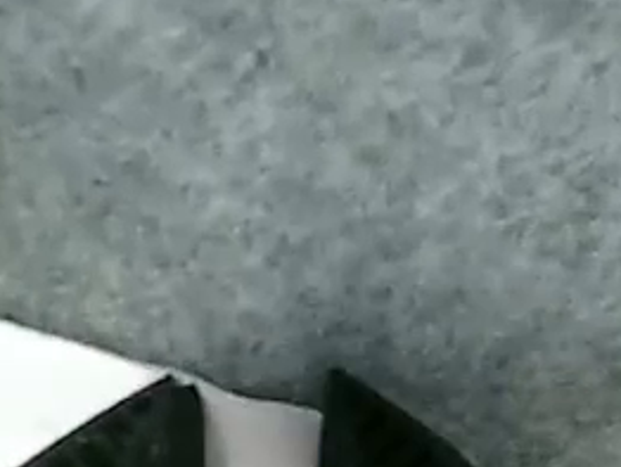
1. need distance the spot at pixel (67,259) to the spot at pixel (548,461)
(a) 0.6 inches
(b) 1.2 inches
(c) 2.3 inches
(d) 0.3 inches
c
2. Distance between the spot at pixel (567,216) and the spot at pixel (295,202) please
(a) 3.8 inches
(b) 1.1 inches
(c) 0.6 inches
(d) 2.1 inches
b
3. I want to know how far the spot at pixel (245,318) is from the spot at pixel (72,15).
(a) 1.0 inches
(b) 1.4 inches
b
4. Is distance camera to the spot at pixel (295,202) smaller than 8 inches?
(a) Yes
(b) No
a
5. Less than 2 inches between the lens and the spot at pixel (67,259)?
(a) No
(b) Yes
a
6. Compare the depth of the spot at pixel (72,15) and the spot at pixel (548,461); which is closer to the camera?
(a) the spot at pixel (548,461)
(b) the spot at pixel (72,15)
b
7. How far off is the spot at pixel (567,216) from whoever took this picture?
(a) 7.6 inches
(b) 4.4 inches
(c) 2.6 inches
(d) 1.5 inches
b
